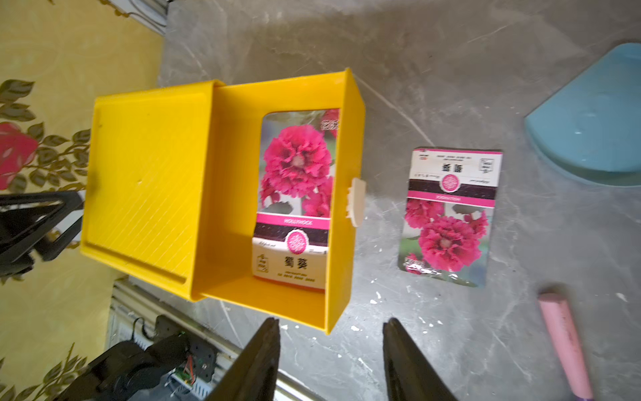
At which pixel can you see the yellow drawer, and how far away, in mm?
[342, 261], 190 mm

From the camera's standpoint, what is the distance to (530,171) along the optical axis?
0.290m

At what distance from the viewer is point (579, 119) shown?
0.273m

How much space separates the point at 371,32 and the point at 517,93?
23.6cm

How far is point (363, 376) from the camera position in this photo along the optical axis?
36.3 cm

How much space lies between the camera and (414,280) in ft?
1.110

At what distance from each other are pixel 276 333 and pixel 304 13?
0.516 metres

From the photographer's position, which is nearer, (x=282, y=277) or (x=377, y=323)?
(x=282, y=277)

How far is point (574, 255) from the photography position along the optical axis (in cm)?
27.0

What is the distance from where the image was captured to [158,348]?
456 millimetres

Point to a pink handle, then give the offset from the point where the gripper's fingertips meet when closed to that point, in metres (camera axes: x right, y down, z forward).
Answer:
(565, 343), offset (0.270, 0.098, 0.158)

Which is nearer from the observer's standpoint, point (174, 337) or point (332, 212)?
point (332, 212)

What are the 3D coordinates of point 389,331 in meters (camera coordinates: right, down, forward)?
(0.023, 0.044, 0.081)

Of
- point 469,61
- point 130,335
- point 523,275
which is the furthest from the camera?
point 130,335

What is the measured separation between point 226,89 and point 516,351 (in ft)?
1.455

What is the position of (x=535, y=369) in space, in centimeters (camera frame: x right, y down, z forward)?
(26.2, 19.6, 28.0)

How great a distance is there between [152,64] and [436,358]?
92.3 cm

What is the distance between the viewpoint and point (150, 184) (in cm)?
23.9

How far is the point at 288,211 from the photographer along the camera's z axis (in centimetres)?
24.3
